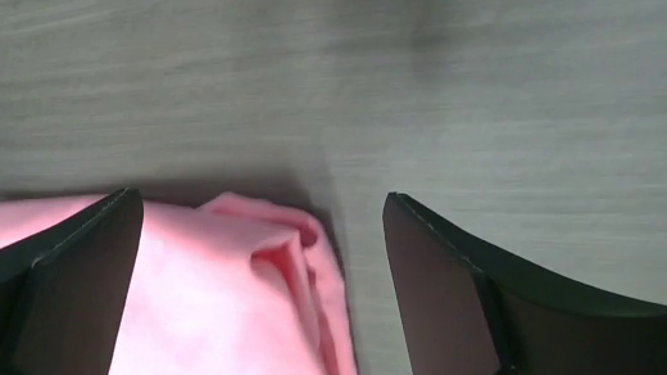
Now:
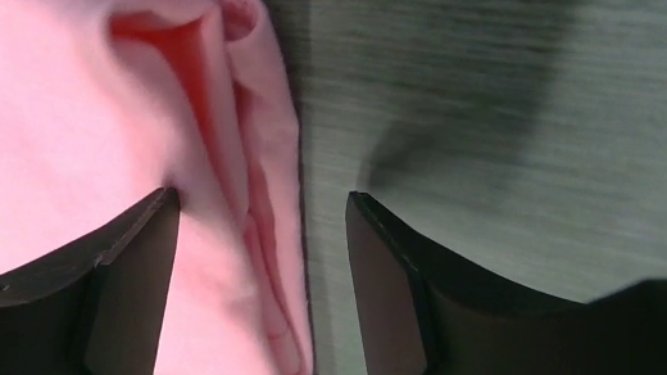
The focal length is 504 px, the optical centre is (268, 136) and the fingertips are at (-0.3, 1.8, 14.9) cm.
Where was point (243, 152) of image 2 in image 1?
[314, 307]
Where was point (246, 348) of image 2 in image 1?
out of view
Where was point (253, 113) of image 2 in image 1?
[317, 282]
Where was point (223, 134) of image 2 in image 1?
[302, 298]
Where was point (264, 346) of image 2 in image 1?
out of view
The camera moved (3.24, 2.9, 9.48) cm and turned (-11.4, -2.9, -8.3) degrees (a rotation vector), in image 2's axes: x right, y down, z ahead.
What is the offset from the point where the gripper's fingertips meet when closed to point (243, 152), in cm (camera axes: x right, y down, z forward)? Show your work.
In image 1: (314, 307)
Lens distortion: small
Without the rotation = (314, 307) rotated by (11.4, 2.9, 8.3) degrees = (320, 208)
Parallax in x = 320 - 243 = 77 px
Pixels from centre = 320 - 268 = 52 px
Depth = (focal length * move right - pixels from centre * move ahead) / parallax = (504 * 3.24 - 52 * 9.48) / 77 = (1632.96 - 492.96) / 77 = 1140 / 77 = 14.8 cm
Right of the camera = (x - centre x) * depth / focal length = (243 - 268) * 14.8 / 504 = -0.7 cm
Down from the camera = (y - centre y) * depth / focal length = (152 - 136) * 14.8 / 504 = 0.5 cm
Offset = (right, down, depth) - fingertips = (-0.7, 0.5, 14.8) - (-0.3, 1.8, 14.9) = (-0.4, -1.3, -0.1) cm
If I closed now, would that point be between the fingertips? maybe
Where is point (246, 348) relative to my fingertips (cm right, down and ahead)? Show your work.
In image 1: out of view, so can't triangulate
Depth: about 19.2 cm
Right of the camera = (x - centre x) * depth / focal length = (246 - 268) * 19.2 / 504 = -0.8 cm
Down from the camera = (y - centre y) * depth / focal length = (348 - 136) * 19.2 / 504 = 8.1 cm
Offset = (right, down, depth) - fingertips = (-0.8, 8.1, 19.2) - (-0.3, 1.8, 14.9) = (-0.5, 6.3, 4.3) cm
If I closed now, would that point be between the fingertips? no
